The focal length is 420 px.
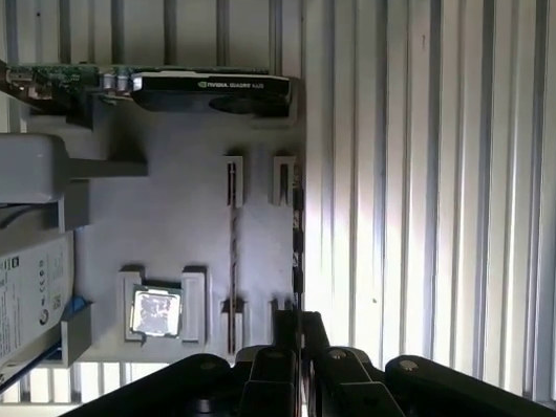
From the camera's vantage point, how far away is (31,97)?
24.1cm

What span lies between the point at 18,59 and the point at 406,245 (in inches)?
12.71

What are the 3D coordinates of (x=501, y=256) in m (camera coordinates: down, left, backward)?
(0.037, -0.173, -0.323)

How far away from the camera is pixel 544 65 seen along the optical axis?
1.015 ft

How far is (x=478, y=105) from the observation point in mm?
311

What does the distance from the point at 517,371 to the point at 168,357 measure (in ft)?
0.90

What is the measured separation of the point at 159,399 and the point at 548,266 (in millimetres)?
330

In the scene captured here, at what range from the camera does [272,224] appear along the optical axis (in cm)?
30.8

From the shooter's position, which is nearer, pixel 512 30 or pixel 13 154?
pixel 13 154

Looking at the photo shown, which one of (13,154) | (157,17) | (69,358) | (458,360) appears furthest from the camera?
(458,360)

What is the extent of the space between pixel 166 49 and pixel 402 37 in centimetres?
17.4

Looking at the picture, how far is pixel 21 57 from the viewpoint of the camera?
11.67 inches

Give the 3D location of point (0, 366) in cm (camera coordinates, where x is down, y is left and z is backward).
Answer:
(8.7, 15.3, -22.5)

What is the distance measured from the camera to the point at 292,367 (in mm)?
114

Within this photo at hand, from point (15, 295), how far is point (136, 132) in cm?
13.2

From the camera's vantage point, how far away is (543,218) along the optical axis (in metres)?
0.32

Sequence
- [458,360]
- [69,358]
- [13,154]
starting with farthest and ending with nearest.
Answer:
[458,360]
[69,358]
[13,154]

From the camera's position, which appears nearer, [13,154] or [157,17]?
[13,154]

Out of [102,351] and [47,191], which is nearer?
[47,191]

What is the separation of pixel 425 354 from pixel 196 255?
0.638 feet

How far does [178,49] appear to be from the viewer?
29.8 centimetres

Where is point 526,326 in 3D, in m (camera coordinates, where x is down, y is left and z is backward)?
(0.093, -0.195, -0.330)

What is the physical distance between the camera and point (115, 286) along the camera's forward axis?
30.8 centimetres
